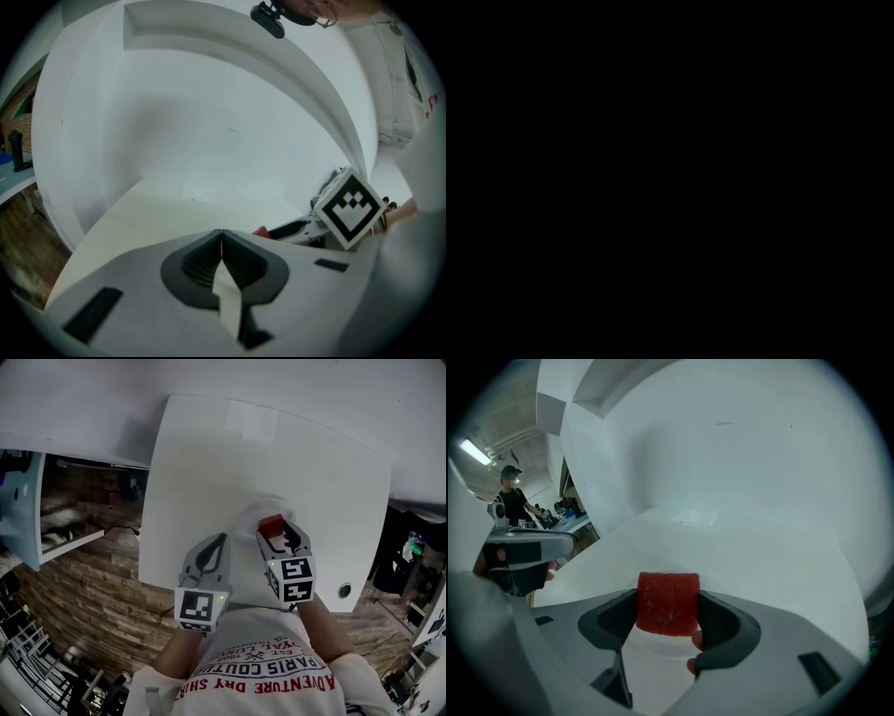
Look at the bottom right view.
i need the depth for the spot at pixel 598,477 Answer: Roughly 46.3 centimetres.
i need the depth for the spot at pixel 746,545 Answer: Roughly 21.2 centimetres.
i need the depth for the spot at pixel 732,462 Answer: Roughly 22.9 centimetres.
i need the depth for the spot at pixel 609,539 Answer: Roughly 34.2 centimetres.
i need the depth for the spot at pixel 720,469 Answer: Roughly 25.9 centimetres.
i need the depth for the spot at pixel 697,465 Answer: Roughly 28.9 centimetres.
